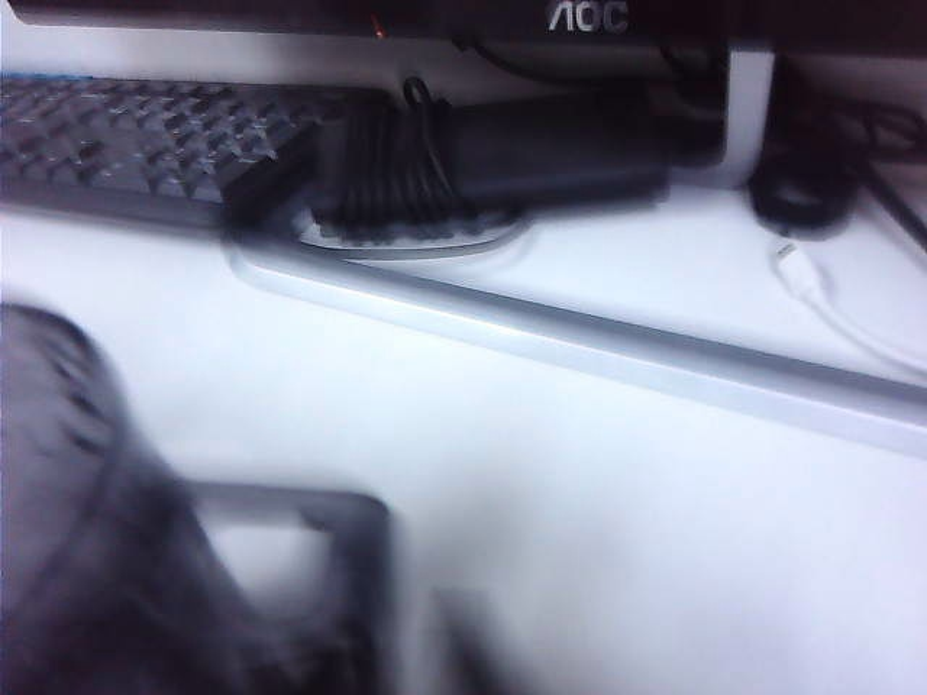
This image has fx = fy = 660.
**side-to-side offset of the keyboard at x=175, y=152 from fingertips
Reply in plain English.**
13.1 cm left, approximately.

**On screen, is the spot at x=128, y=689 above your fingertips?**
No.

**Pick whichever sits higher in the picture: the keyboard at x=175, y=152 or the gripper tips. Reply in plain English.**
In the picture, the keyboard at x=175, y=152 appears higher than the gripper tips.

